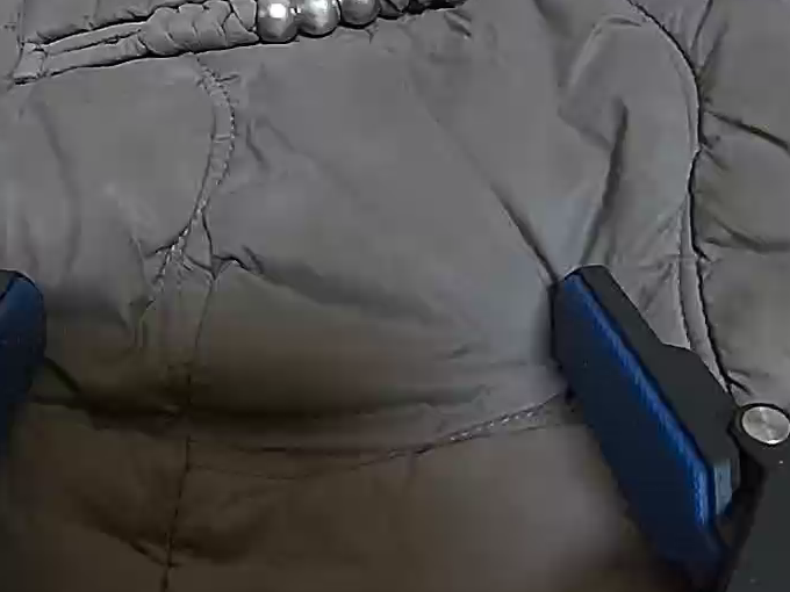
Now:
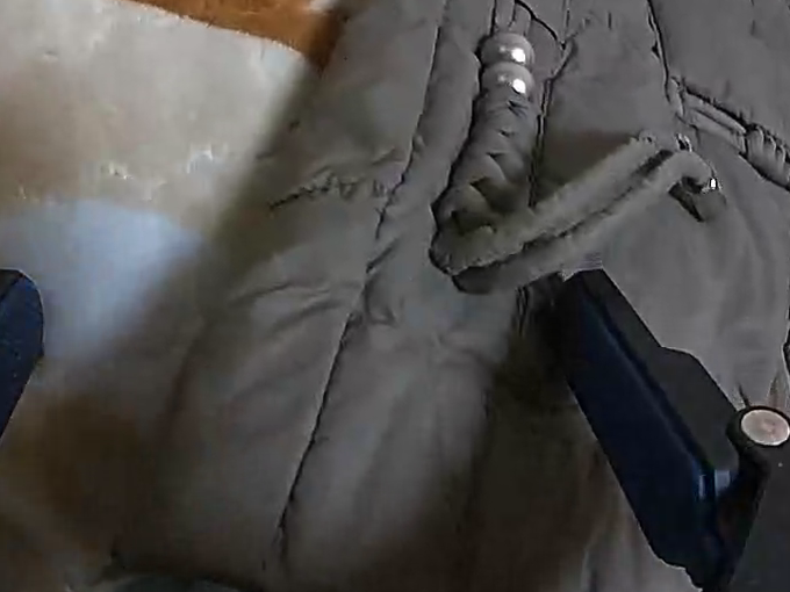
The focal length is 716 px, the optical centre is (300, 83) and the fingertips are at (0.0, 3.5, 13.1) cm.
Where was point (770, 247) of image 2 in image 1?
[134, 149]
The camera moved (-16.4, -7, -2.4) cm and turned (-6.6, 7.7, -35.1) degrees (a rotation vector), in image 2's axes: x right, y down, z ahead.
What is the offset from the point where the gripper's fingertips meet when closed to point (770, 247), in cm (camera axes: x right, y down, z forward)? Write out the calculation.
Match in image 1: (134, 149)
Lens distortion: too large to triangulate
Depth by eye ≈ 14.9 cm
Right of the camera ≈ 11.9 cm
Down from the camera ≈ 4.2 cm
From the fingertips = (right, down, depth) - fingertips = (11.9, 4.2, 14.9) - (0.0, 3.5, 13.1) = (11.9, 0.7, 1.8) cm
Is that point where the fingertips would close? no
